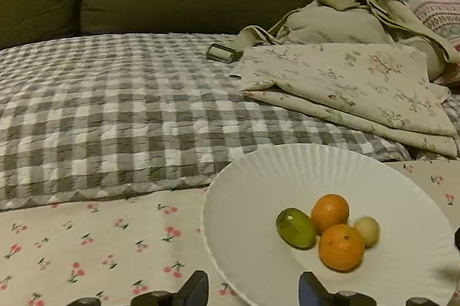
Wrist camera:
If this photo were turned upside down, would the yellowish round fruit at (367,228) show up to the left or right of the green oval fruit at (293,226)? left
Rotating the image by a full turn, which half holds the yellowish round fruit at (367,228), left or right? right
